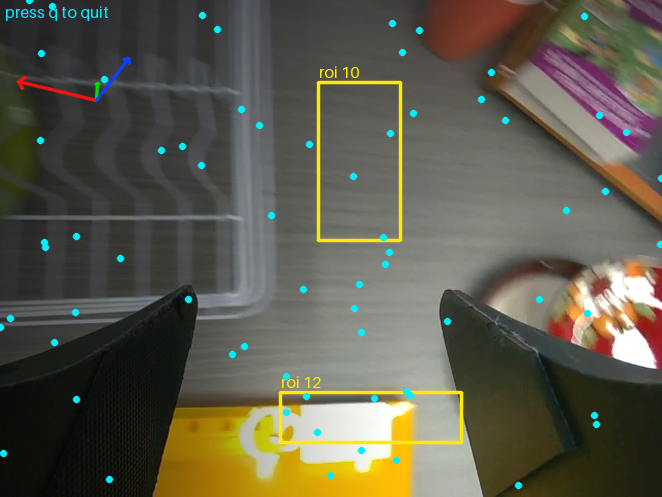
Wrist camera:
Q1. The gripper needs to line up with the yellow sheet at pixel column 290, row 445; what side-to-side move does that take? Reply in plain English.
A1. From here, 1.1 in to the left.

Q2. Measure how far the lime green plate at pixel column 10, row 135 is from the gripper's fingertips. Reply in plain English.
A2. 11.6 in away.

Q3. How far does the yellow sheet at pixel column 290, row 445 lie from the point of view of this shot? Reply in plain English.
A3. 12.2 in, roughly.

